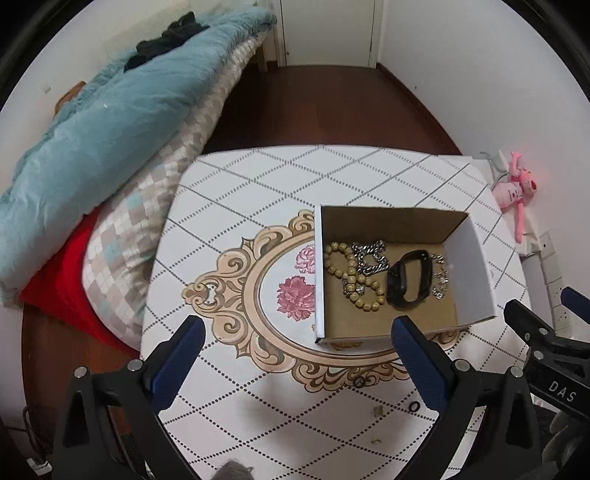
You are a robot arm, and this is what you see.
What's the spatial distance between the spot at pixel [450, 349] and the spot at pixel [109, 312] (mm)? 446 mm.
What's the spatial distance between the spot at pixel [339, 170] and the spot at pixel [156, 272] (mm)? 295 mm.
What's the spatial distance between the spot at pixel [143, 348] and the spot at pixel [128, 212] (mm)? 203 mm.
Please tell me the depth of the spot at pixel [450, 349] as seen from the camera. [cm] 20.0 cm.
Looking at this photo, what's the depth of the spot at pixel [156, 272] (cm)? 25.7 cm.
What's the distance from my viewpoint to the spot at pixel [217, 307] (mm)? 237 mm.
